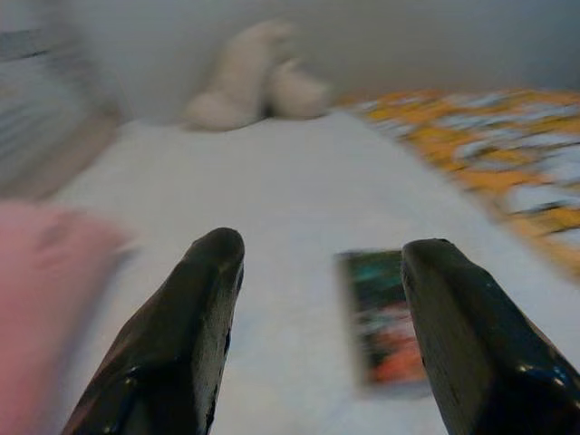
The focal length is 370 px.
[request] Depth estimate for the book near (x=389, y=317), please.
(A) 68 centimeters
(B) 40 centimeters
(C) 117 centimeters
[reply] B
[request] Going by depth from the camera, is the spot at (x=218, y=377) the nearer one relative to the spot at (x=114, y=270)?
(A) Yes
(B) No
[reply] A
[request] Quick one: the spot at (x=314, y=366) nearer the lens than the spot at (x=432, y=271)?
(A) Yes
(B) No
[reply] B
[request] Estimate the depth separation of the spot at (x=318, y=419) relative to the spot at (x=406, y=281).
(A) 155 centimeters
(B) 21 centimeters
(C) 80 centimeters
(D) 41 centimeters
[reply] B
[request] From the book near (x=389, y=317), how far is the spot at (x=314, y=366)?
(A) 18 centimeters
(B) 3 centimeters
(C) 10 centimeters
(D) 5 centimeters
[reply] C
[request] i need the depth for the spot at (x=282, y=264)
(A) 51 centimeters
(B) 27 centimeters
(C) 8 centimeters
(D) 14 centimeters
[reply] A
